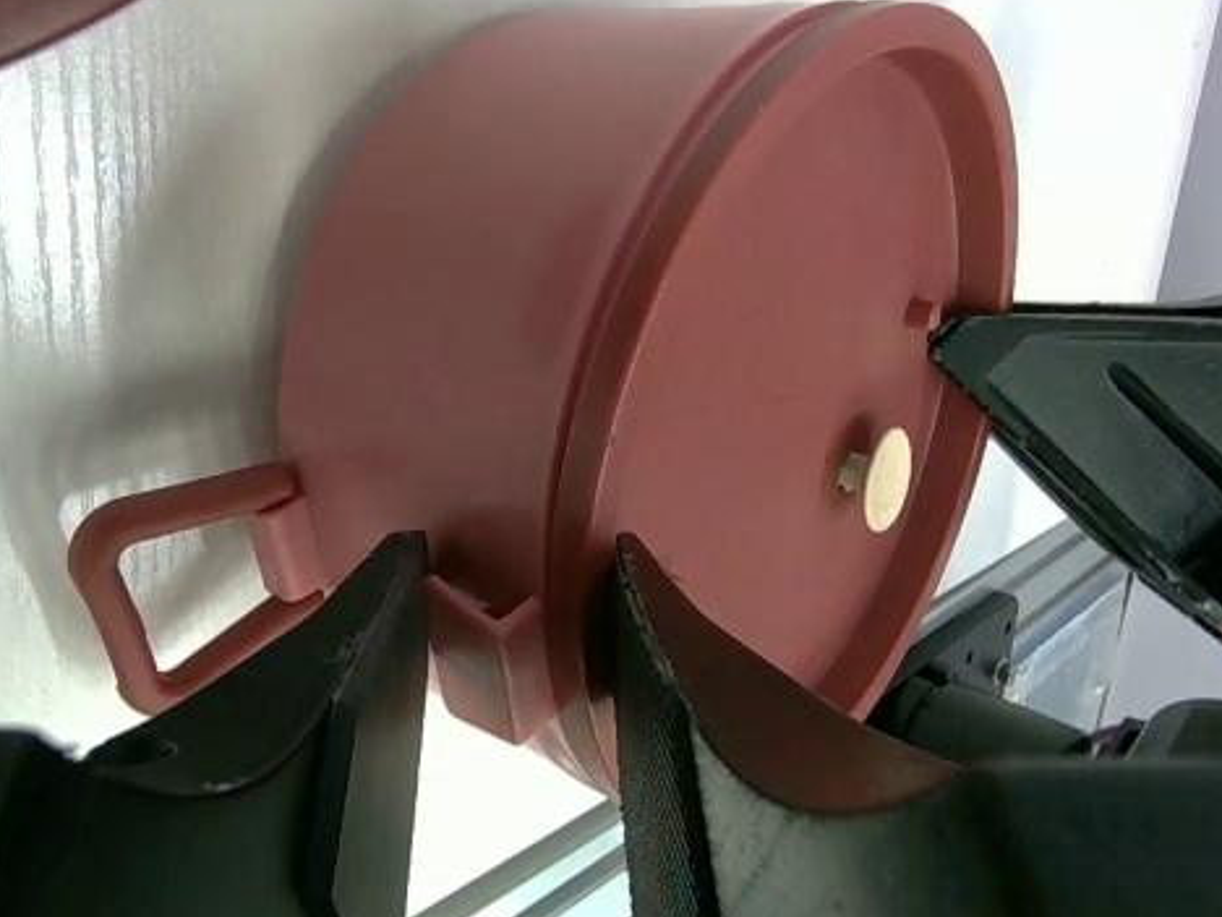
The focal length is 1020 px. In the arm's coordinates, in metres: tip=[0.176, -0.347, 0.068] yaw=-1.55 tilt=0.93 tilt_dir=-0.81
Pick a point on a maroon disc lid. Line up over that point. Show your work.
Maroon disc lid: pixel (766, 419)
Spot straight below the gripper: (297, 468)
Offset right in the image ~ 0.051 m
Offset up in the image ~ 0.012 m
Image right, in the arm's axes = (cos(yaw), sin(yaw)) = (cos(-1.55), sin(-1.55)) = (0.021, -1.000)
Image up, in the arm's axes = (-sin(yaw), cos(yaw)) = (1.000, 0.021)
Move = offset right * image right + offset up * image up = 0.051 * (0.021, -1.000) + 0.012 * (1.000, 0.021) = (0.013, -0.051) m
Goal = tip + move = (0.176, -0.347) + (0.013, -0.051) = (0.189, -0.398) m
Distance to move = sqrt(0.013**2 + (-0.051)**2) = 0.053 m
Already lined up (within 0.02 m)? 0.053 >= 0.02, so no
